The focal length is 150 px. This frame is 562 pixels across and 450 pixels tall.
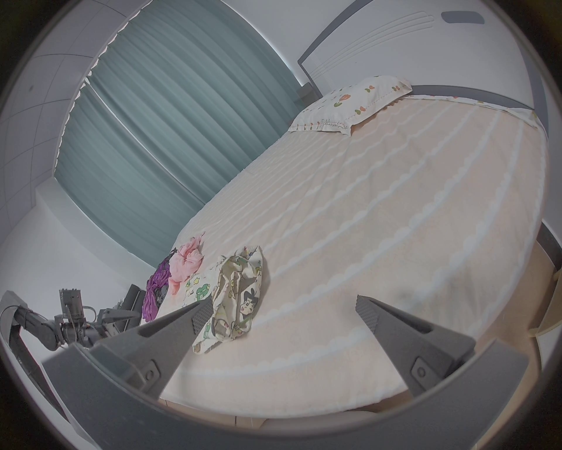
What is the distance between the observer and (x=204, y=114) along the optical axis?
118.9 centimetres

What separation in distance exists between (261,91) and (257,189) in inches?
50.88

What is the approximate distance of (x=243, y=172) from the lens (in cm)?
120.9

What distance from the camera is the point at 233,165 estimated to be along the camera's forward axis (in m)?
1.54

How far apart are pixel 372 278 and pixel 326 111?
64.9 centimetres

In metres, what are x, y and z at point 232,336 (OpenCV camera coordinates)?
(-0.082, 0.187, 0.215)

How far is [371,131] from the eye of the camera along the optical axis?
1.216 ft

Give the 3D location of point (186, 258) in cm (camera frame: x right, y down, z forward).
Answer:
(-39.1, 13.7, 56.2)

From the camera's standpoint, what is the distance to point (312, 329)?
17.2cm

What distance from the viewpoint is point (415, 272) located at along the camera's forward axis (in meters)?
0.14

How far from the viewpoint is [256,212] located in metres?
0.50

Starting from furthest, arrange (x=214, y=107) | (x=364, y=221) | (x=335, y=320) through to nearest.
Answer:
1. (x=214, y=107)
2. (x=364, y=221)
3. (x=335, y=320)

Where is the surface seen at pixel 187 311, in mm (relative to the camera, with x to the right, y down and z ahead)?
(-48, 44, 64)

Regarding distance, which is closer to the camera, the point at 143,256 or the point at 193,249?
the point at 193,249

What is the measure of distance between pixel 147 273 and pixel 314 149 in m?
2.96

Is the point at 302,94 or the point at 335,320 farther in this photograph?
the point at 302,94

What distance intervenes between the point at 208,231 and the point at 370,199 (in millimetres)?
750

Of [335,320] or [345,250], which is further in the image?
[345,250]

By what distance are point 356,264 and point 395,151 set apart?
272 mm

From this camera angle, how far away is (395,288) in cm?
14.1

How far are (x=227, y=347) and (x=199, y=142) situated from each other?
5.605ft

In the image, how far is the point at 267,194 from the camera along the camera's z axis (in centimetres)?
53.8

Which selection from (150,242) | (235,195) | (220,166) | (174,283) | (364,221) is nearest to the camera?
(364,221)
